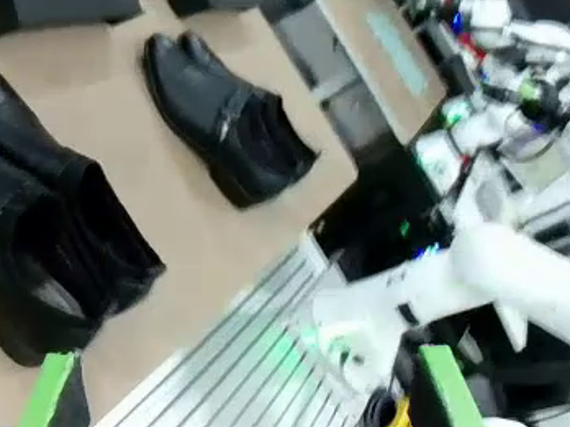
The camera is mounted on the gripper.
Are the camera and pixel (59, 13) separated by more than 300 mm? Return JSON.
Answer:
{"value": true}
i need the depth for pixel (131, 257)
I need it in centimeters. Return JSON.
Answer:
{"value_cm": 48.6}
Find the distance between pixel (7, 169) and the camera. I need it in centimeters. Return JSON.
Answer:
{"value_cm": 41.4}
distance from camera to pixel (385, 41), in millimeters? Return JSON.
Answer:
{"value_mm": 2356}
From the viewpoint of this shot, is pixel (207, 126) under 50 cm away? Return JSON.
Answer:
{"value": false}
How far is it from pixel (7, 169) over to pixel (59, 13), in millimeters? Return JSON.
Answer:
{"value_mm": 232}
